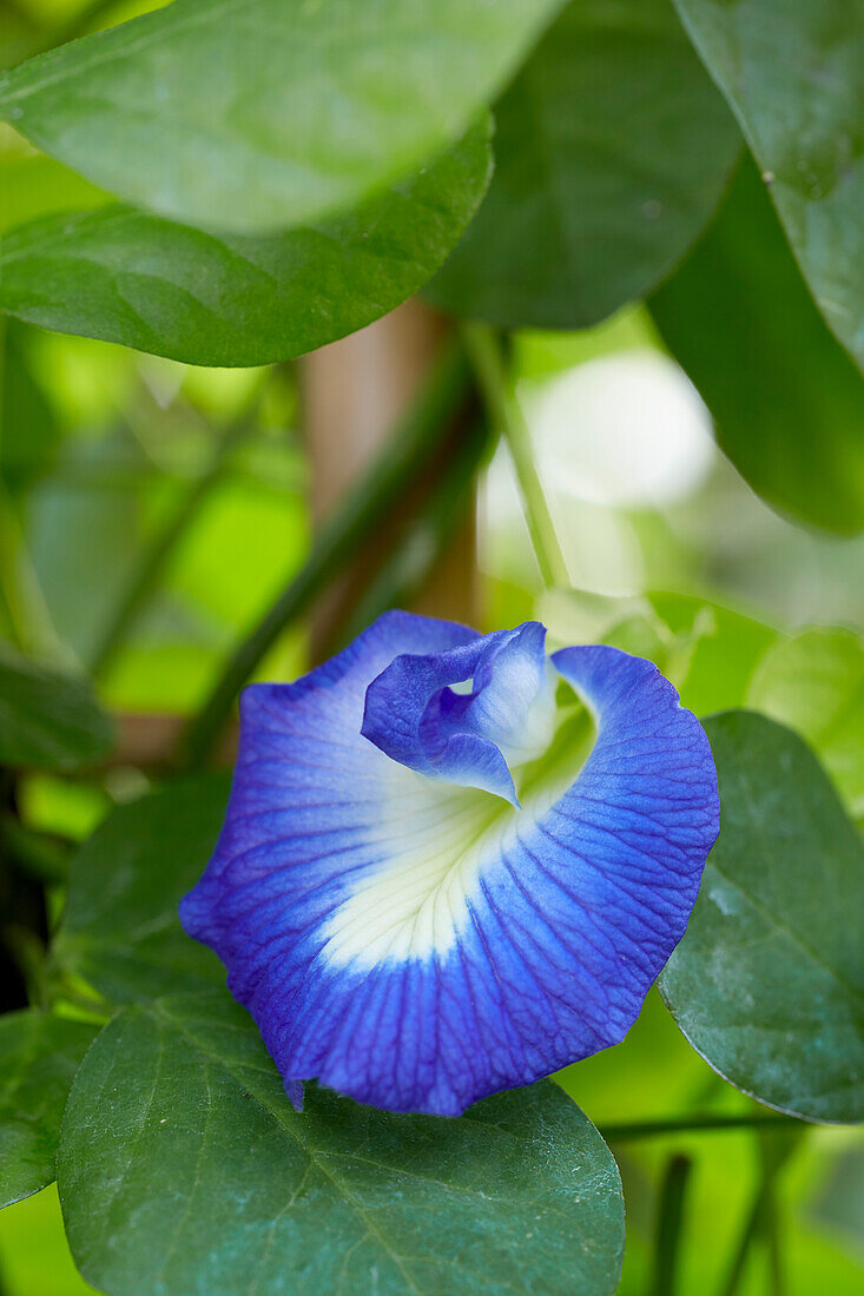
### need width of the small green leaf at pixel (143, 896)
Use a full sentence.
The estimated width of the small green leaf at pixel (143, 896) is 0.9 inches.

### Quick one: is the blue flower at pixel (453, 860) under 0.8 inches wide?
No

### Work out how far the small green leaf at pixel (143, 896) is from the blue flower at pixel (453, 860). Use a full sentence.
distance from the small green leaf at pixel (143, 896) to the blue flower at pixel (453, 860) is roughly 1.7 inches

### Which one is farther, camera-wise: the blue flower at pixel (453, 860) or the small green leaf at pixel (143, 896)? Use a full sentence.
Comparing the blue flower at pixel (453, 860) with the small green leaf at pixel (143, 896), the object at greater depth is the small green leaf.

